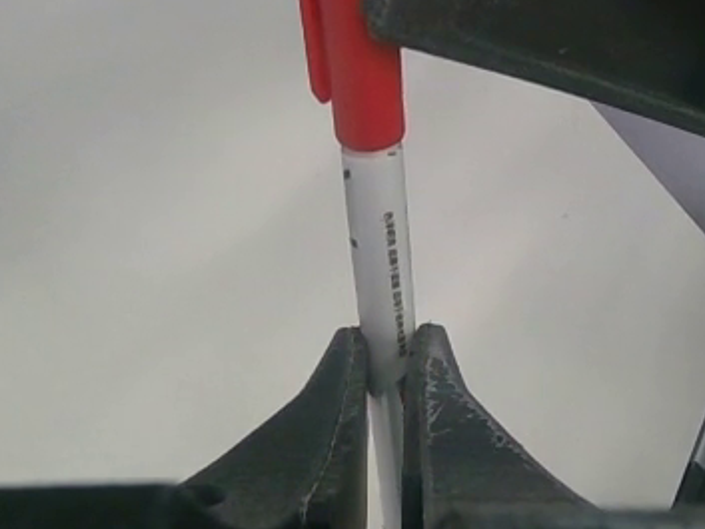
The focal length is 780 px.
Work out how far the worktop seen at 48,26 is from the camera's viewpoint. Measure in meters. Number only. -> 0.406
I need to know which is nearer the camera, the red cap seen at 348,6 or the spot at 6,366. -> red cap seen at 348,6
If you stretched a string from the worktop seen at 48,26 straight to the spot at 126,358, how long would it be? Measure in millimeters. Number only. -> 180
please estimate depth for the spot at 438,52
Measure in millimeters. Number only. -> 110
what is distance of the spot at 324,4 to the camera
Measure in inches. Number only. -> 4.2
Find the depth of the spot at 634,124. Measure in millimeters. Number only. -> 687
